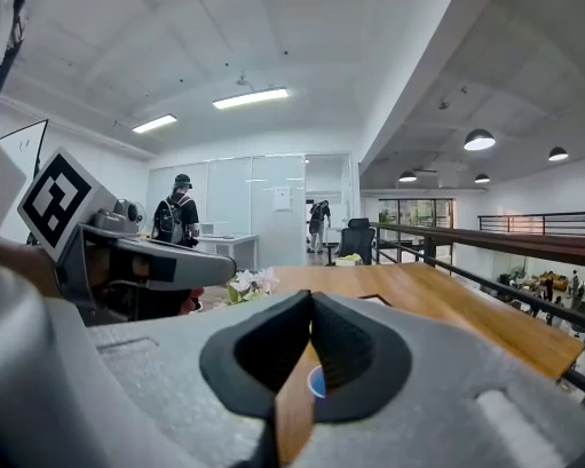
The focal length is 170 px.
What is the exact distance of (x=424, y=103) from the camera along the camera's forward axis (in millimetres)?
2161

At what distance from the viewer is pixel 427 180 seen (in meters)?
4.381

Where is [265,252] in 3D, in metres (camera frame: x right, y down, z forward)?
(-0.552, 0.372, 3.497)

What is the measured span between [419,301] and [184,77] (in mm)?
4446

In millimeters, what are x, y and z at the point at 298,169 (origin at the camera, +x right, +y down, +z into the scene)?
(104, -1275, 3271)

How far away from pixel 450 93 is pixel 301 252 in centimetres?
415.1

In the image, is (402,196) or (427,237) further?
(402,196)

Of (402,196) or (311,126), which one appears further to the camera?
(402,196)

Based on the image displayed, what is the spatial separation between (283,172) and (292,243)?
143.5 centimetres

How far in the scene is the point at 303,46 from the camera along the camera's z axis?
66.28 inches

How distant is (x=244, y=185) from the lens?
11.376ft

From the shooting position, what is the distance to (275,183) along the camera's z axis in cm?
336.2

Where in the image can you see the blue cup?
(317, 382)

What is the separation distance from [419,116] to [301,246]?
3.785 m

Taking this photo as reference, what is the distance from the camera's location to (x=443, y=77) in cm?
141.3

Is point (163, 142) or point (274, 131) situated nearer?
point (274, 131)

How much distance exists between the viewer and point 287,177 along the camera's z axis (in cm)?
331.6

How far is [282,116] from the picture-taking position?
316.9cm
